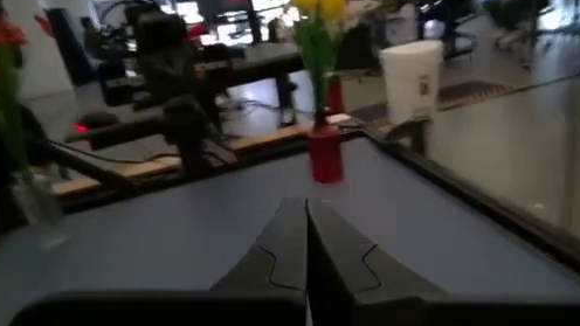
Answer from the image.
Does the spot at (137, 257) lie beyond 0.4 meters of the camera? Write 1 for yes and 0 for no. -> 1
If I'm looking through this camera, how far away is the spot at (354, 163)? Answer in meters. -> 0.728
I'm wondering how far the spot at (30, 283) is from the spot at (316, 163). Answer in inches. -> 18.4
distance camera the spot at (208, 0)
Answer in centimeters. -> 126.7
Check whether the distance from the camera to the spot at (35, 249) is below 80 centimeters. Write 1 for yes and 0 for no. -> 1
